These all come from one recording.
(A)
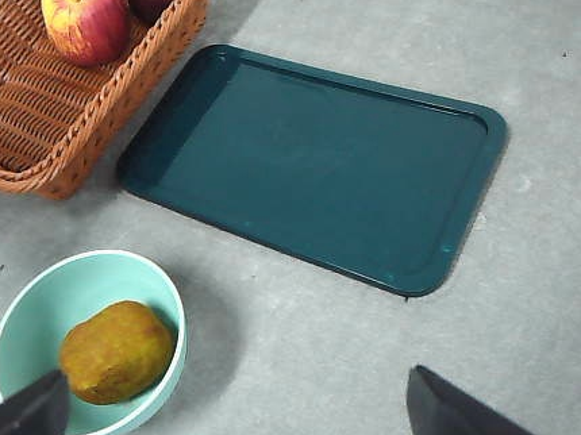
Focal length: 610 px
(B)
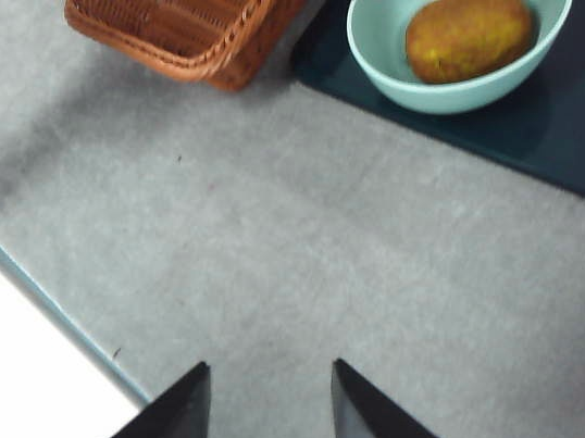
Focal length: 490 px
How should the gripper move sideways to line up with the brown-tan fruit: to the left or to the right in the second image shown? Right.
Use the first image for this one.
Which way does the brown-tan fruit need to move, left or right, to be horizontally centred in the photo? Right.
